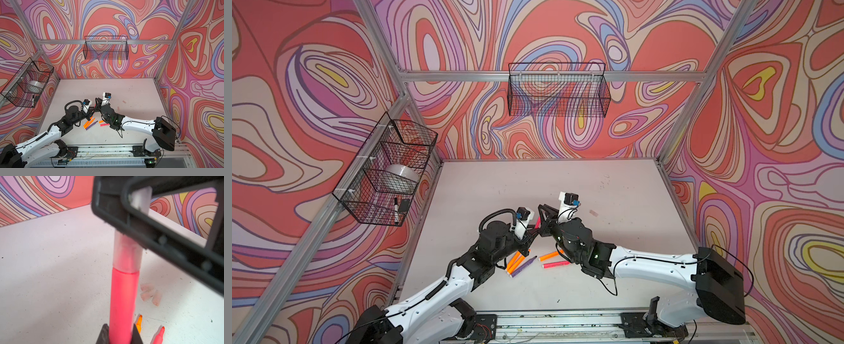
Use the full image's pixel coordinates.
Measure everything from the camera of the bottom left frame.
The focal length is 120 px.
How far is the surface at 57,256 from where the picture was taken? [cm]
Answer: about 37 centimetres
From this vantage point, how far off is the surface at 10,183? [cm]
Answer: about 41 centimetres
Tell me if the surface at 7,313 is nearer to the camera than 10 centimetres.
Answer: no
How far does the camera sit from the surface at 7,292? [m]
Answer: about 0.28 metres
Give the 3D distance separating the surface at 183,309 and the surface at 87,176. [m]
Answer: about 0.63 metres
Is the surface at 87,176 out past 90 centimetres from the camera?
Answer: no
